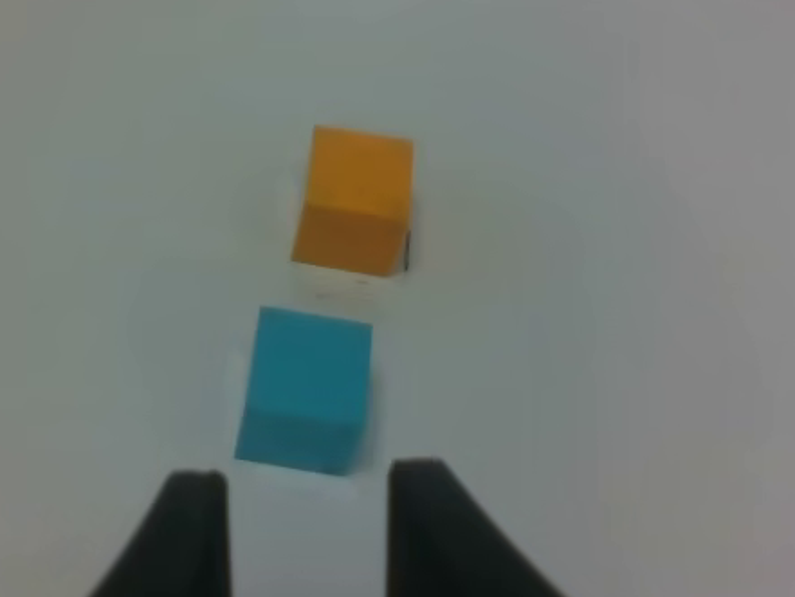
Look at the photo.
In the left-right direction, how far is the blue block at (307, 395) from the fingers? 0.7 inches right
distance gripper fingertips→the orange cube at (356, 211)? 11.5 inches
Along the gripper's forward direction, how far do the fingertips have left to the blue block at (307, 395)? 8.4 inches
